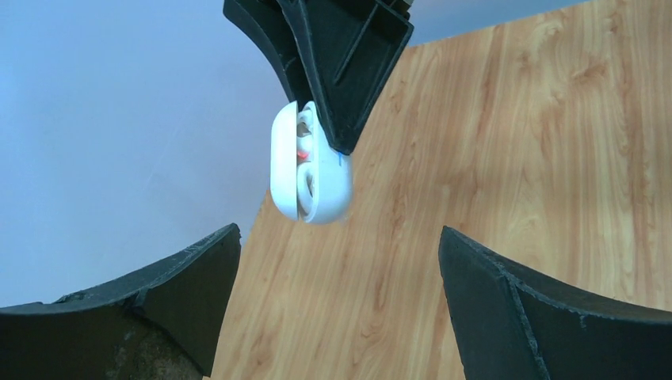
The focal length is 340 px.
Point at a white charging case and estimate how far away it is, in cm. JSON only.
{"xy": [311, 169], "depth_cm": 17.5}
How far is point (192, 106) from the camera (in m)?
0.634
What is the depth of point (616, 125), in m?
0.443
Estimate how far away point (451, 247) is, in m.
0.131
